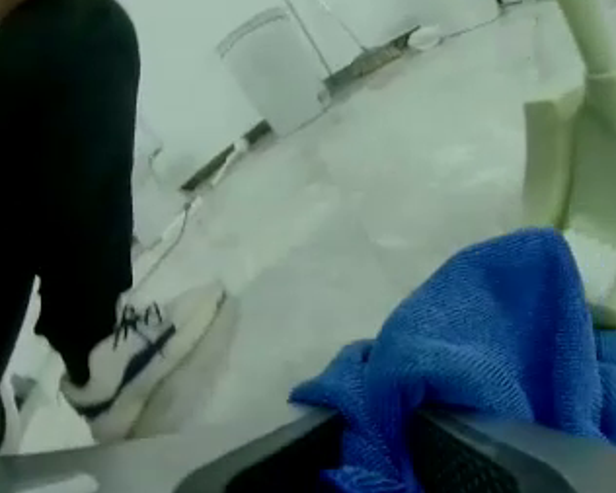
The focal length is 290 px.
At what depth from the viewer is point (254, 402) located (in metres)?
0.251

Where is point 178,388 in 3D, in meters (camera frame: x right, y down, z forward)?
(-0.173, 0.179, 0.359)

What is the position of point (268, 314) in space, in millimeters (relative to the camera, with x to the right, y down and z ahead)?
(-47, 78, 341)

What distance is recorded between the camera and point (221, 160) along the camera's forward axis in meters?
2.128

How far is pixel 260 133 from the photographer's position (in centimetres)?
197.6

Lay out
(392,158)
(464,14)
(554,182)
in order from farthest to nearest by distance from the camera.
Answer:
(464,14) → (392,158) → (554,182)

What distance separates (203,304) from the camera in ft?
1.365

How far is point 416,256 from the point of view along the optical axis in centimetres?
24.9

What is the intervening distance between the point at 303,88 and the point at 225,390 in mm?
1231

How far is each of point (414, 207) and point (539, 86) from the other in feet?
0.991

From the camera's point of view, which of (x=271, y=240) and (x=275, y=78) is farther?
(x=275, y=78)

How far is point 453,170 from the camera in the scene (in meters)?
0.309

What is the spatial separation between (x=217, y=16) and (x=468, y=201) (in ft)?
6.881

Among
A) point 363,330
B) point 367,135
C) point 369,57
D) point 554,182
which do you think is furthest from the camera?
point 369,57

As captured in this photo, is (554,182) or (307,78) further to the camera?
(307,78)

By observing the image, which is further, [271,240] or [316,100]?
[316,100]

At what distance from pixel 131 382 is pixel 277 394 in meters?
0.252

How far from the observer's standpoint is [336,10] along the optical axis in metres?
1.633

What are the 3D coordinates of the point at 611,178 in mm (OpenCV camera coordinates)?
(139, -34, 89)

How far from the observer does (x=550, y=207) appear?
11.9 centimetres

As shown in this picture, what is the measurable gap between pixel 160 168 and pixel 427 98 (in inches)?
80.44

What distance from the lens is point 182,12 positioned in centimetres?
159.3

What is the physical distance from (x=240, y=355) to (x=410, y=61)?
1378 mm
